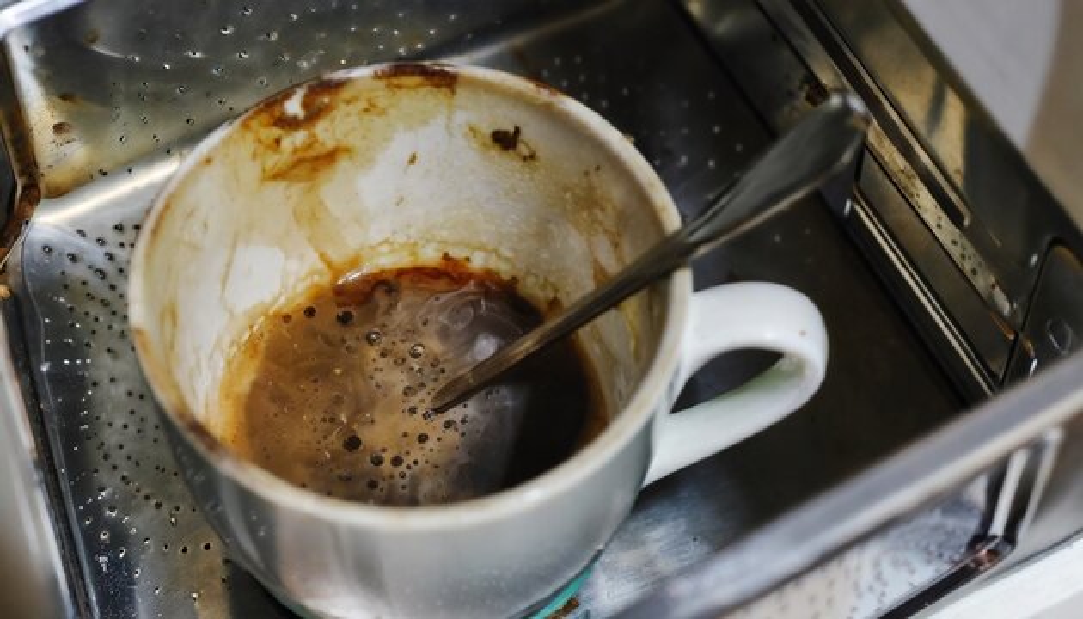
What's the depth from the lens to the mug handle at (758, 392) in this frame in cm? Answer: 37.7
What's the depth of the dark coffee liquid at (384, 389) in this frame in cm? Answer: 41.4
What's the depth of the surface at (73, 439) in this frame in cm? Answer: 44.0
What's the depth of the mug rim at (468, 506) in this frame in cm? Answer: 34.4
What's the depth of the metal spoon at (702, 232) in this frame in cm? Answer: 36.0
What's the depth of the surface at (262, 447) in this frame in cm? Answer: 40.4
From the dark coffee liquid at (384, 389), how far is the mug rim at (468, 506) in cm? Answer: 7.3
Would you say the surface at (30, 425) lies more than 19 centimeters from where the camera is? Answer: Yes
